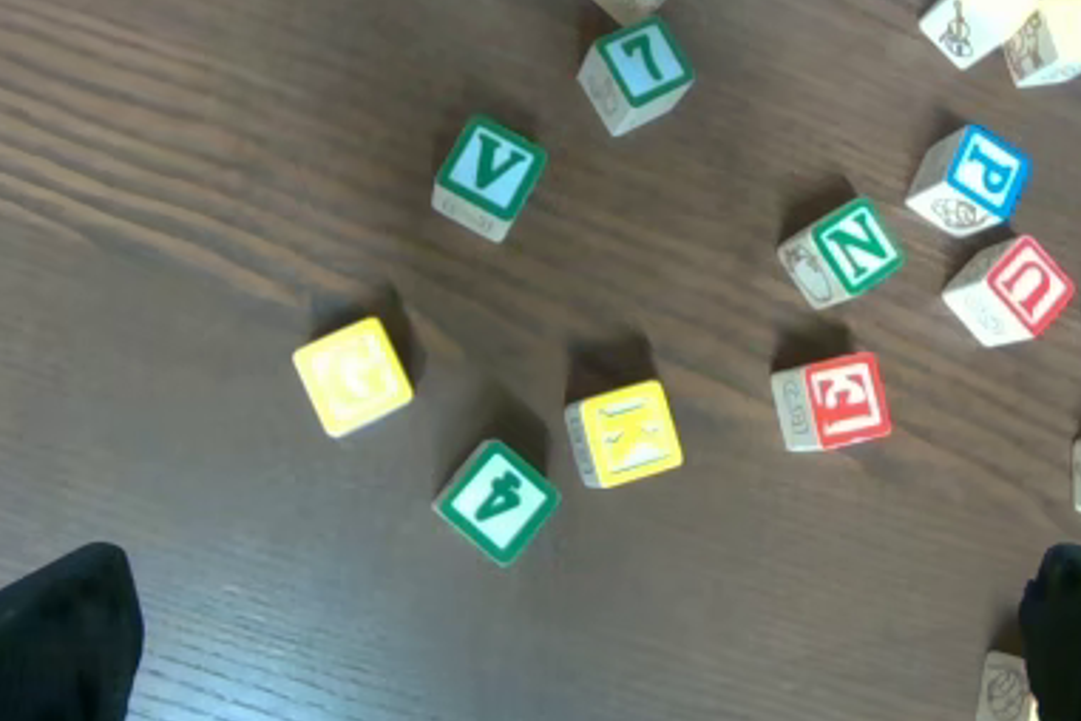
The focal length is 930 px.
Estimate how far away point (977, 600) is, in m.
0.36
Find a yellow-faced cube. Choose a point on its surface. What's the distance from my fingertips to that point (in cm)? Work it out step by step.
Where the fingertips would meet: pixel (564, 600), depth ≈ 9.5 cm
Yellow-faced cube: pixel (350, 367), depth ≈ 30.0 cm
Ahead = object depth − fingertip depth = 30.0 − 9.5 = 20.5 cm
Right of the fingertips ≈ -7.2 cm
Down from the fingertips ≈ -0.3 cm
Distance = √(ahead² + right² + down²) = √(20.5² + (-7.2)² + (-0.3)²) = 21.7 cm
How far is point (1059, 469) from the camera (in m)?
0.38
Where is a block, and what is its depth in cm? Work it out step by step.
Pixel: (495, 501)
Edge pixels: (461, 470), (534, 533)
Size in the image = √((534 − 461)² + (533 − 470)²) = 96 px
True size ≈ 3.2 cm
Distance = focal length × true size / size in the image = 930 × 3.2 / 96 = 31.0 cm
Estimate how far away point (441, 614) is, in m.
0.32
